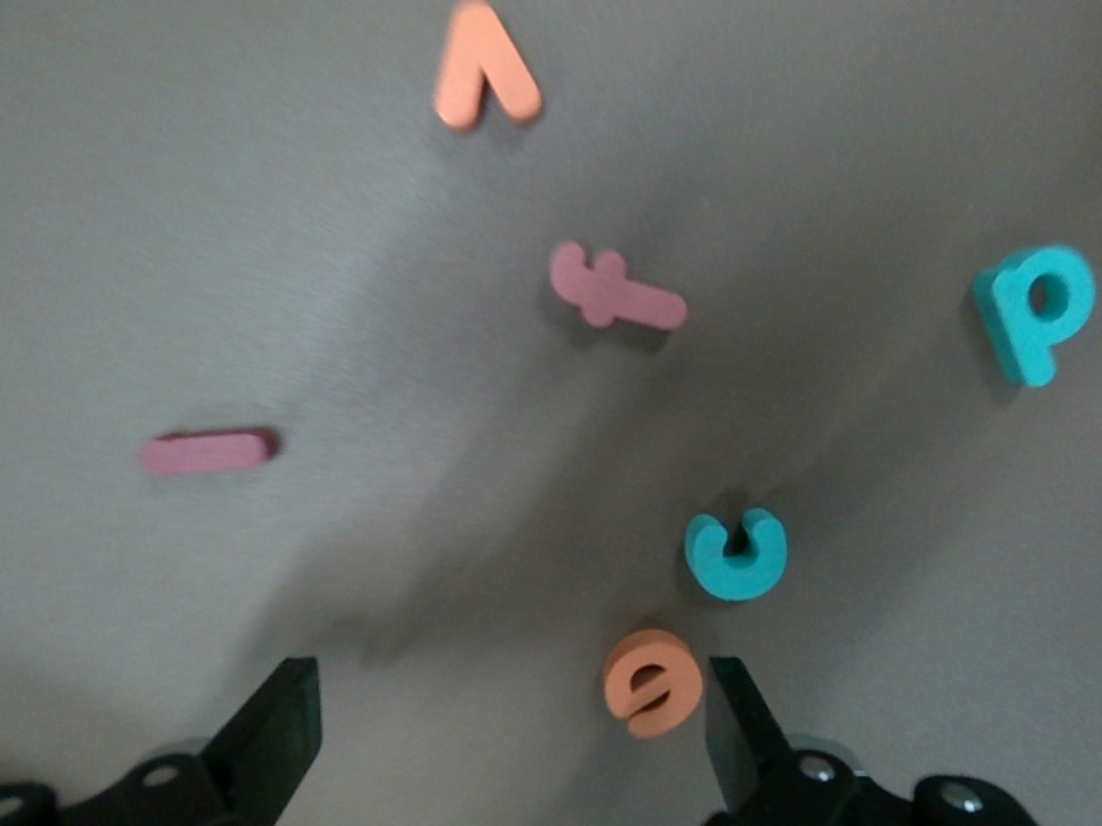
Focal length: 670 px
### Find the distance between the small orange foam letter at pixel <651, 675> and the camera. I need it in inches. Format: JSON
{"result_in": 6.8}

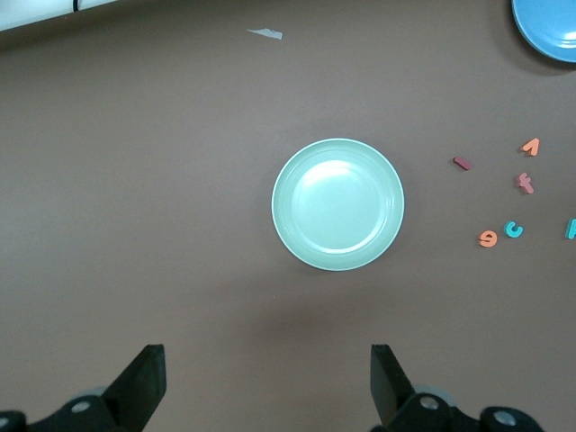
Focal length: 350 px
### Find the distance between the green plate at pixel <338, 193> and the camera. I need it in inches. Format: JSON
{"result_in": 21.1}

